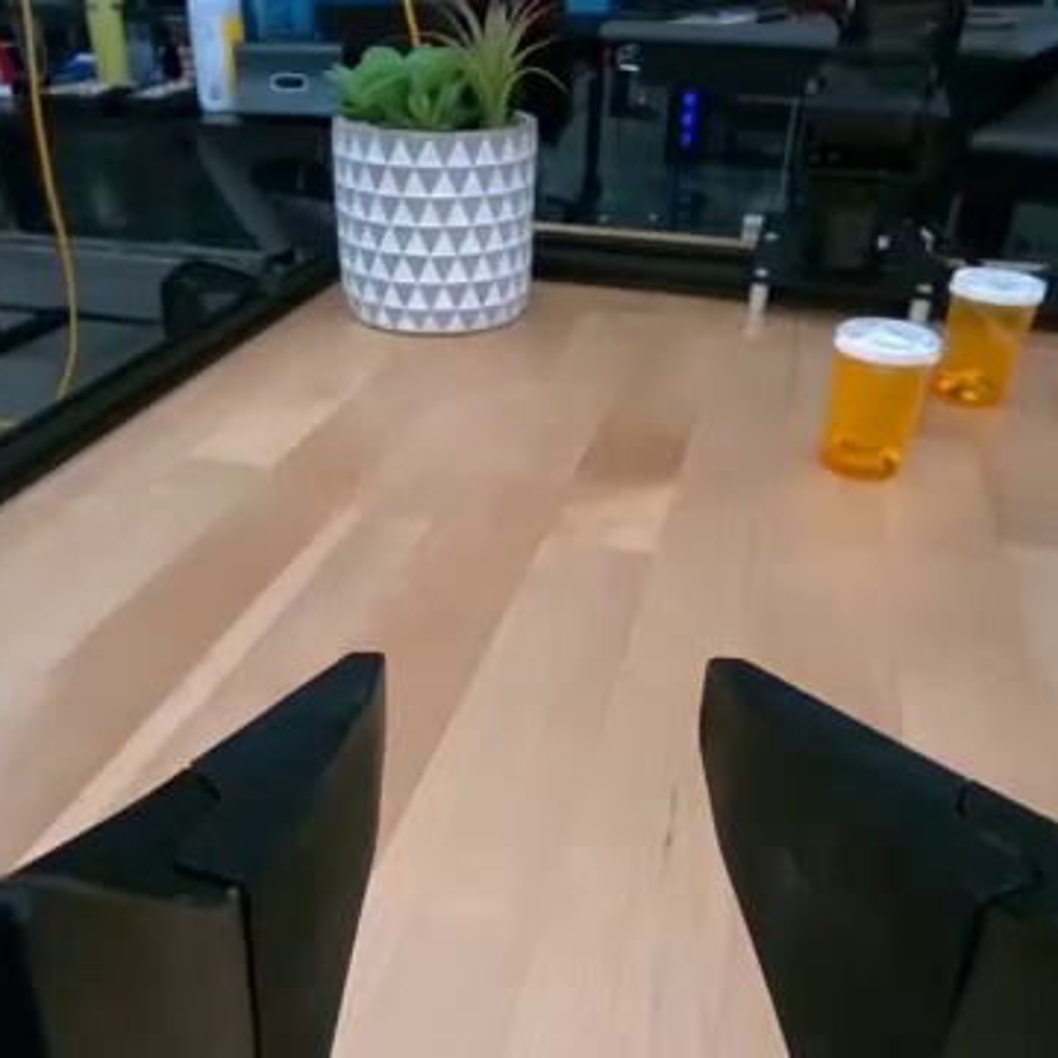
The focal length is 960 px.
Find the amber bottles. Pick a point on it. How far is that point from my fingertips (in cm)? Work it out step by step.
Where the fingertips would meet: pixel (552, 705), depth ≈ 11.0 cm
Amber bottles: pixel (877, 395), depth ≈ 43.9 cm
Forward = object depth - fingertip depth = 43.9 - 11.0 = 32.9 cm
Right of the fingertips ≈ 18.1 cm
Down from the fingertips ≈ -8.6 cm
Distance = √(forward² + right² + down²) = √(32.9² + 18.1² + (-8.6)²) = 38.5 cm
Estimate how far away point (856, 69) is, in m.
0.611
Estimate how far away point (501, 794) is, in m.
0.286
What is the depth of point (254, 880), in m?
0.061
